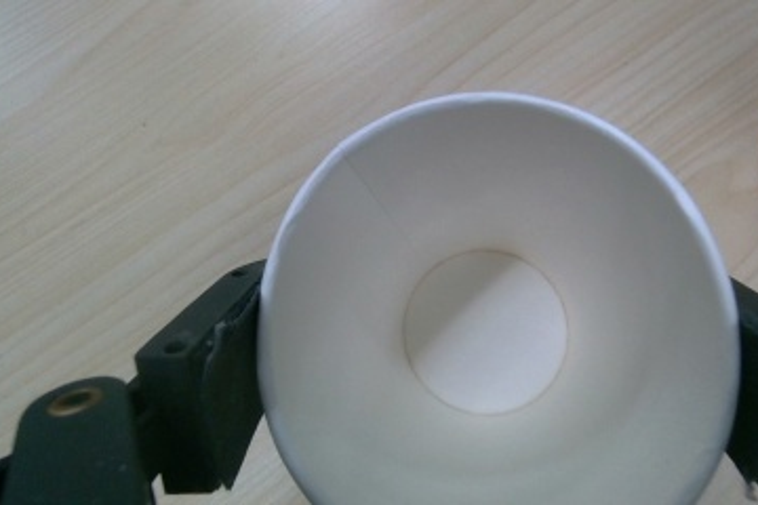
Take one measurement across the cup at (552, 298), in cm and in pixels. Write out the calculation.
Actual size: about 7.2 cm
Edge pixels: (262, 298), (733, 298)
Size in the image = 733 - 262 = 471 px
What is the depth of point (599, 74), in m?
0.196
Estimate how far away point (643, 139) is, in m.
0.185
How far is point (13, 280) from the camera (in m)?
0.190
